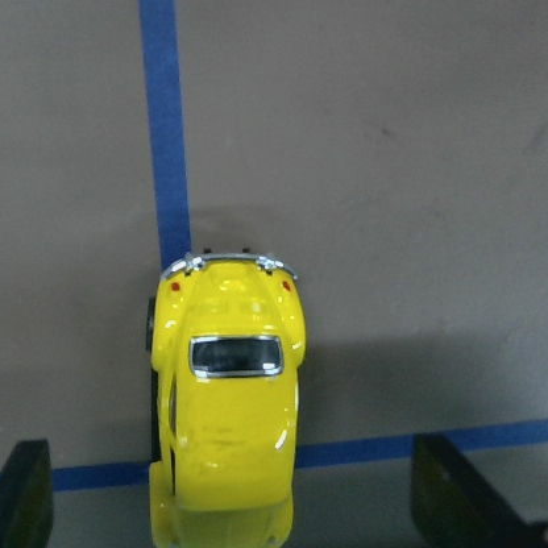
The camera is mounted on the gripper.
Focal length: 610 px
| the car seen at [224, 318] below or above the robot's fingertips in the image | above |
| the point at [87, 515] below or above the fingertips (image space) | below |
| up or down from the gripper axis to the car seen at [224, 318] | up |
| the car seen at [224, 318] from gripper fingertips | 3.6 centimetres |
